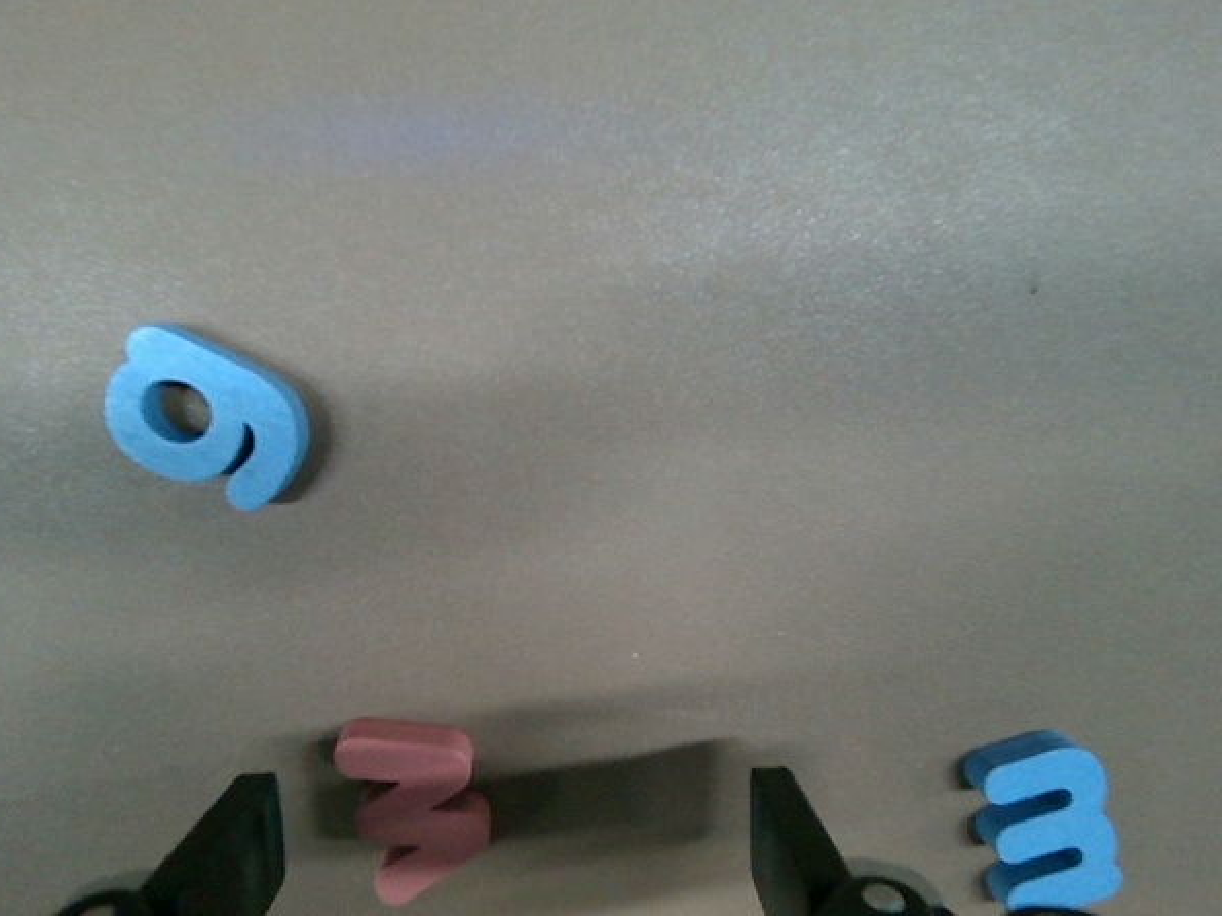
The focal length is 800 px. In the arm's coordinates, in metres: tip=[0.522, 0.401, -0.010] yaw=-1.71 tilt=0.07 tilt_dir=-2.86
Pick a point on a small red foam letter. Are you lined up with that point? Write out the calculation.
Small red foam letter: pixel (430, 822)
Spot straight below the gripper: (517, 781)
Gap right in the image ~ -0.016 m
Gap up in the image ~ 0.001 m
Image right, in the arm's axes = (cos(yaw), sin(yaw)) = (cos(-1.71), sin(-1.71)) = (-0.139, -0.990)
Image up, in the arm's axes = (-sin(yaw), cos(yaw)) = (0.990, -0.139)
Move = gap right * image right + gap up * image up = -0.016 * (-0.139, -0.990) + 0.001 * (0.990, -0.139) = (0.003, 0.016) m
Goal = tip + move = (0.522, 0.401) + (0.003, 0.016) = (0.525, 0.417) m
Distance to move = sqrt(0.003**2 + 0.016**2) = 0.016 m
Lined up (within 0.02 m)? 0.016 < 0.02, so yes
